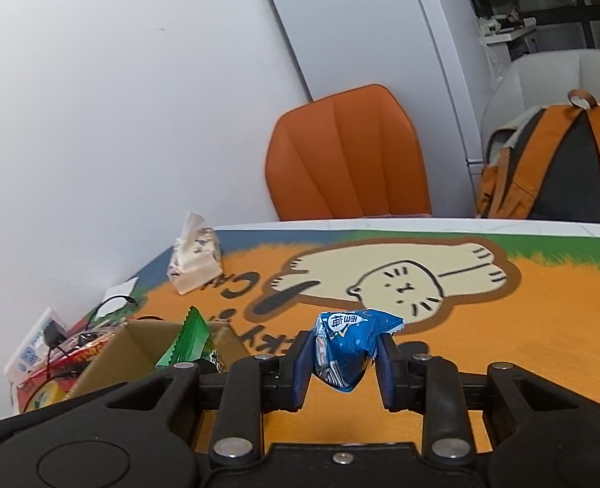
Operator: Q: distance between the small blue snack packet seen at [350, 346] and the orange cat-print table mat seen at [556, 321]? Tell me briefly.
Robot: Around 24.5cm.
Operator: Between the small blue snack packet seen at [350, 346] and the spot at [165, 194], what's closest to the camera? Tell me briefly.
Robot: The small blue snack packet seen at [350, 346], it seems.
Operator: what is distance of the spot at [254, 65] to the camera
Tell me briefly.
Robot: Roughly 107.4cm from the viewpoint.
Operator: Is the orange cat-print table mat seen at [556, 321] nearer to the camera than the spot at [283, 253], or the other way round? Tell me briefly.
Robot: The orange cat-print table mat seen at [556, 321], by the look of it.
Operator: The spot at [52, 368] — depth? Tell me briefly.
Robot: I'd estimate 49.8cm.
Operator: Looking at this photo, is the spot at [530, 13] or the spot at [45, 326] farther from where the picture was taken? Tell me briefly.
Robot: The spot at [530, 13], I'd say.
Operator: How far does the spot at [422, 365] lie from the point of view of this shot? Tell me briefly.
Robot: It's 9.6cm away.
